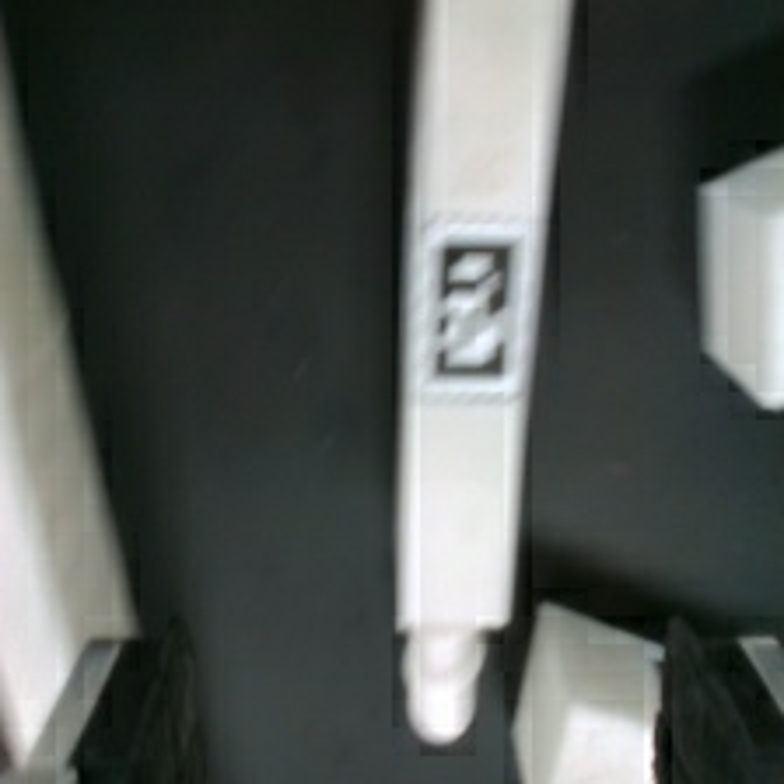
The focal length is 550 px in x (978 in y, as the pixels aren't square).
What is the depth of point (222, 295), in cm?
16.5
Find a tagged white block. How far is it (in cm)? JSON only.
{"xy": [740, 215], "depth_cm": 14.9}
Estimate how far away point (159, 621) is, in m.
0.185
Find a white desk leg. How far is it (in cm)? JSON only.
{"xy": [491, 71], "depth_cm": 12.7}
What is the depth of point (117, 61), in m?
0.152
